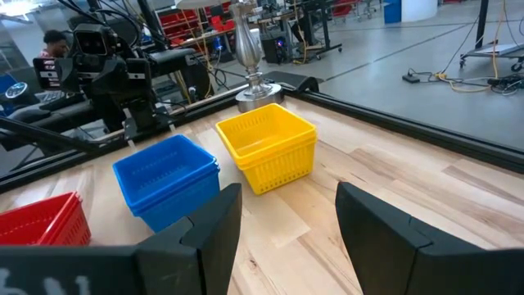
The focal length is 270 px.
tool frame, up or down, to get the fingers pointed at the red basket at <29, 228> down
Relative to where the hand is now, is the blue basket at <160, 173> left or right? left
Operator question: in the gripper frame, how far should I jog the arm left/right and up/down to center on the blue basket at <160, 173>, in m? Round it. 0.18 metres left, 0.14 metres down
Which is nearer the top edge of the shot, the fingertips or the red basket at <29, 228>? the fingertips
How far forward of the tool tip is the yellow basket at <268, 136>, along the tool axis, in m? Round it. 0.37 metres
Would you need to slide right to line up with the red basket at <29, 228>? nope
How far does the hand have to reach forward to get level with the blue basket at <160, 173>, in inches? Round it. 12 inches
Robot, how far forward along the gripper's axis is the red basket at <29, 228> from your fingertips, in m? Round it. 0.20 metres
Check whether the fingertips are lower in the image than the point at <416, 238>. nope
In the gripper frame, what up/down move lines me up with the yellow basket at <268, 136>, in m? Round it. 0.10 metres down
